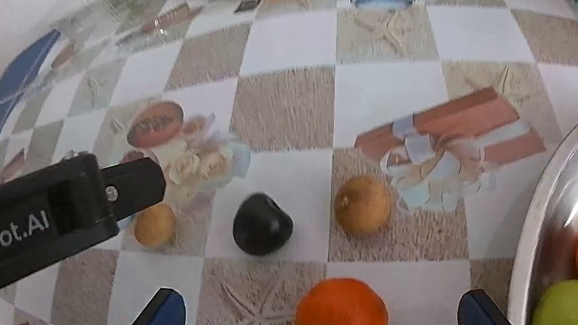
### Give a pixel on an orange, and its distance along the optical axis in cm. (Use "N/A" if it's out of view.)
341,323, 11.5 cm

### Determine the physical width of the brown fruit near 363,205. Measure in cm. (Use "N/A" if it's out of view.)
2.5 cm

